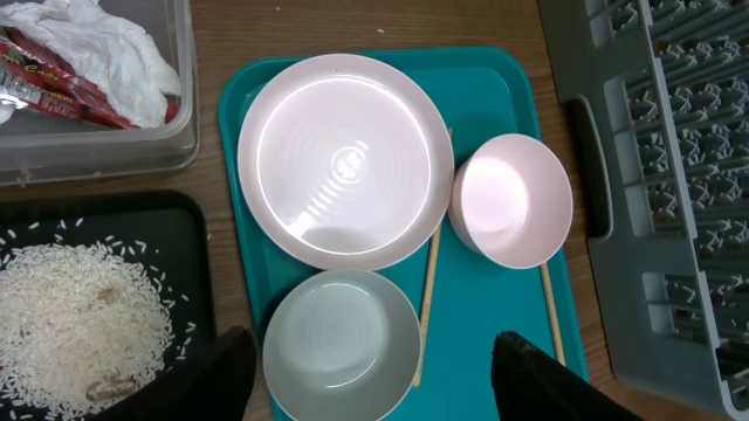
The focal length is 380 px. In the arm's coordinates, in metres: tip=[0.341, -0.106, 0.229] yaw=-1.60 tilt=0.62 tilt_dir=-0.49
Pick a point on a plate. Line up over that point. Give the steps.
Plate: at (345, 158)
Where the gripper would land: (288, 277)
Gap right in the picture ≈ 0.046 m
Gap up in the picture ≈ 0.104 m
Picture right, in the arm's axes = (cos(yaw), sin(yaw)) = (cos(-1.60), sin(-1.60)) = (-0.029, -1.000)
Picture up, in the arm's axes = (-sin(yaw), cos(yaw)) = (1.000, -0.029)
Move = gap right × picture right + gap up × picture up = 0.046 × (-0.029, -1.000) + 0.104 × (1.000, -0.029) = (0.103, -0.049) m
Goal = tip + move = (0.341, -0.106) + (0.103, -0.049) = (0.444, -0.155) m
Length of the move = √(0.103² + (-0.049)²) = 0.114 m
Lined up before moving (within 0.02 m)? 0.114 ≥ 0.02, so no
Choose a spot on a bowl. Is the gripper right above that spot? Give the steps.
Bowl: at (341, 339)
Where the gripper would land: (288, 277)
Gap right in the picture ≈ 0.044 m
Gap up in the picture ≈ -0.052 m
Picture right, in the arm's axes = (cos(yaw), sin(yaw)) = (cos(-1.60), sin(-1.60)) = (-0.029, -1.000)
Picture up, in the arm's axes = (-sin(yaw), cos(yaw)) = (1.000, -0.029)
Move = gap right × picture right + gap up × picture up = 0.044 × (-0.029, -1.000) + (-0.052) × (1.000, -0.029) = (-0.053, -0.042) m
Goal = tip + move = (0.341, -0.106) + (-0.053, -0.042) = (0.288, -0.148) m
Length of the move = √((-0.053)² + (-0.042)²) = 0.068 m
Lined up (within 0.02 m)? 0.068 ≥ 0.02, so no
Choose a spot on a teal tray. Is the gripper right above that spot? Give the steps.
Teal tray: at (486, 316)
Where the gripper would land: (288, 277)
Gap right in the picture ≈ 0.189 m
Gap up in the picture ≈ -0.039 m
Picture right, in the arm's axes = (cos(yaw), sin(yaw)) = (cos(-1.60), sin(-1.60)) = (-0.029, -1.000)
Picture up, in the arm's axes = (-sin(yaw), cos(yaw)) = (1.000, -0.029)
Move = gap right × picture right + gap up × picture up = 0.189 × (-0.029, -1.000) + (-0.039) × (1.000, -0.029) = (-0.044, -0.188) m
Goal = tip + move = (0.341, -0.106) + (-0.044, -0.188) = (0.297, -0.294) m
Length of the move = √((-0.044)² + (-0.188)²) = 0.193 m
Lined up (within 0.02 m)? 0.193 ≥ 0.02, so no
